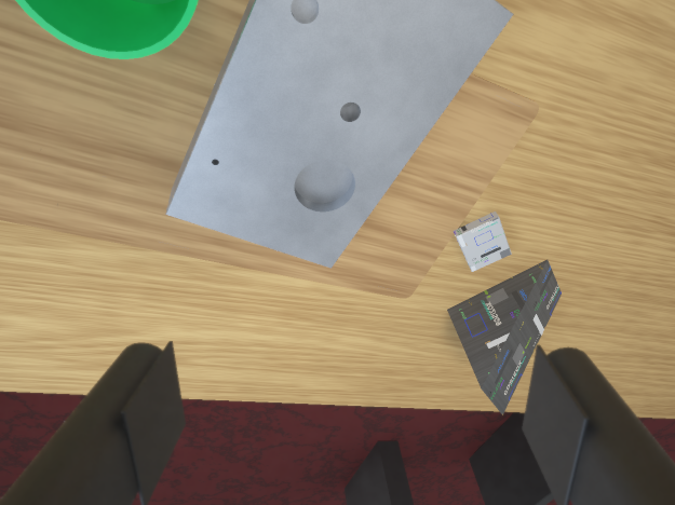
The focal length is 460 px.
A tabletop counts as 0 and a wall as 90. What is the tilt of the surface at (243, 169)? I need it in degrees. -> Approximately 0 degrees.
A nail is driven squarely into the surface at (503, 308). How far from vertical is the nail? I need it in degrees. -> Approximately 90 degrees.
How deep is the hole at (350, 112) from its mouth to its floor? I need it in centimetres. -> Approximately 2.1 cm.
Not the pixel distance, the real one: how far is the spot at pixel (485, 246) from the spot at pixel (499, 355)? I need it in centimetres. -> Approximately 9.9 cm.
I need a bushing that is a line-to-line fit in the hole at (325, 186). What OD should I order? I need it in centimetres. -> Approximately 4.2 cm.
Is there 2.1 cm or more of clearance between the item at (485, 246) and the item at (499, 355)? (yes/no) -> Yes.
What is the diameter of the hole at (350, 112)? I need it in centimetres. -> Approximately 1.3 cm.
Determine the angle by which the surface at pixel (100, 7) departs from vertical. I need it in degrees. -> Approximately 0 degrees.
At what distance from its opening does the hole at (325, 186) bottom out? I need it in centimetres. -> Approximately 1.1 cm.
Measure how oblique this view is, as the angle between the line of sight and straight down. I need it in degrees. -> Approximately 42 degrees.
